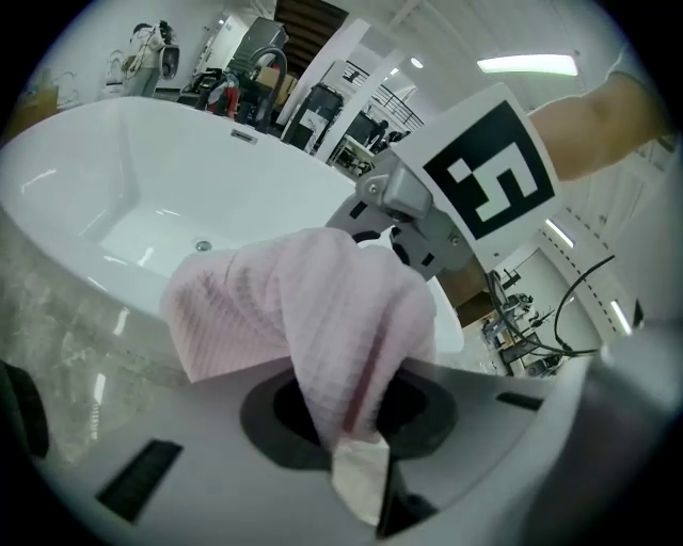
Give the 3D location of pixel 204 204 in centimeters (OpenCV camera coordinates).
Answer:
(-61.5, -30.4, 55.7)

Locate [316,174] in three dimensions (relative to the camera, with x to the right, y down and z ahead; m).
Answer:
(-0.108, -0.407, 0.603)

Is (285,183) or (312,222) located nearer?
(285,183)

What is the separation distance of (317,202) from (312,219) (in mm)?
80

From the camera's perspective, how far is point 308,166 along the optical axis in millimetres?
582

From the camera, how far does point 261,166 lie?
0.537 metres

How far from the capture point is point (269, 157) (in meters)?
0.522

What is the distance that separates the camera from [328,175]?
0.618 m

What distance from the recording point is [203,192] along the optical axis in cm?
52.6

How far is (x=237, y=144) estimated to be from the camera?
1.503 ft

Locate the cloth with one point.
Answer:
(310, 321)

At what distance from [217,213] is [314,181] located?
0.463 m

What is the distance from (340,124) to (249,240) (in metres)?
2.651

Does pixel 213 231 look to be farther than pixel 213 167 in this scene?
Yes

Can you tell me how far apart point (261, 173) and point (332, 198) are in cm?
31.4

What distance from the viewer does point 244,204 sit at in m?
0.609

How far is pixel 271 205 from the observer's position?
0.638 m
